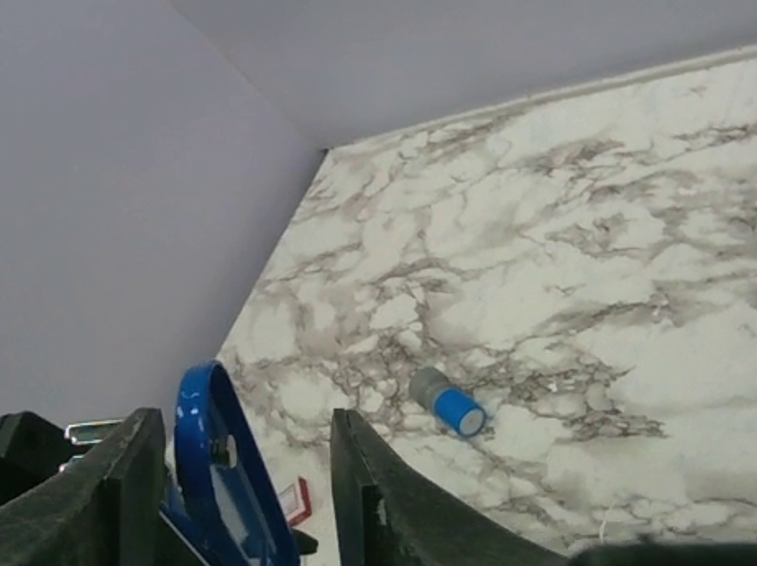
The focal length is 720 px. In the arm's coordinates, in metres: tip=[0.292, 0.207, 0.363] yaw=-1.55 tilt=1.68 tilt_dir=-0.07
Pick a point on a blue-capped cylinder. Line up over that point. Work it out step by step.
Blue-capped cylinder: at (434, 391)
Going straight down, the gripper lands: below the image
Error right in the image ≈ -0.099 m
Error up in the image ≈ 0.290 m
Image right, in the arm's axes = (cos(yaw), sin(yaw)) = (cos(-1.55), sin(-1.55)) = (0.021, -1.000)
Image up, in the arm's axes = (-sin(yaw), cos(yaw)) = (1.000, 0.021)
Move = error right × image right + error up × image up = -0.099 × (0.021, -1.000) + 0.290 × (1.000, 0.021) = (0.288, 0.105) m
New position = tip + move = (0.292, 0.207) + (0.288, 0.105) = (0.580, 0.312) m
Distance to move = √(0.288² + 0.105²) = 0.307 m
Lined up to begin with (within 0.02 m)? 0.307 ≥ 0.02, so no
